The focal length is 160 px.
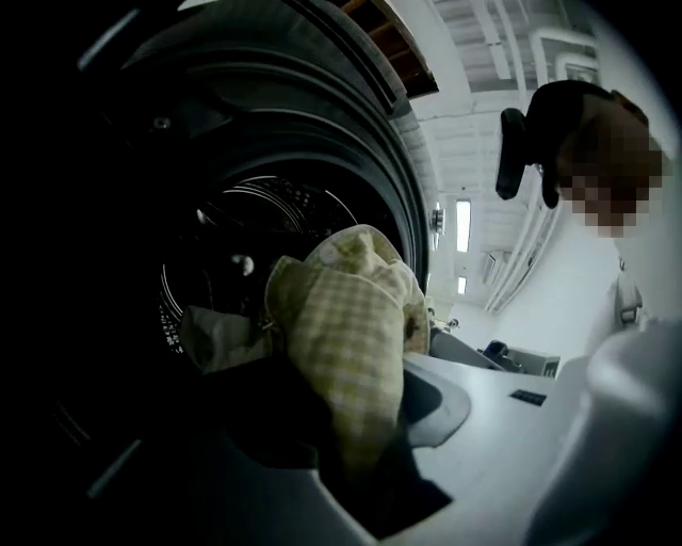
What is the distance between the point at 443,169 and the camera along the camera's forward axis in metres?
1.712

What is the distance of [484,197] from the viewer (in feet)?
5.670

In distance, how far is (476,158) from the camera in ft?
4.453

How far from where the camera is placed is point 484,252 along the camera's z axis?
2524mm

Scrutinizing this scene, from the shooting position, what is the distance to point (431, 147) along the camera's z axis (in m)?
1.388

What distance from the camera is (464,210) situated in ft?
5.998

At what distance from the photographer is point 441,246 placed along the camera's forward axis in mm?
3003

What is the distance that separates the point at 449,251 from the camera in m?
2.997

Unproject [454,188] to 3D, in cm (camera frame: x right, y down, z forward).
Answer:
(155.9, -118.1, 185.9)

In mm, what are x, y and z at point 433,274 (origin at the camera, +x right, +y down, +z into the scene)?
(2413, 74, 4027)

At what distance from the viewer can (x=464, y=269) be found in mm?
3227
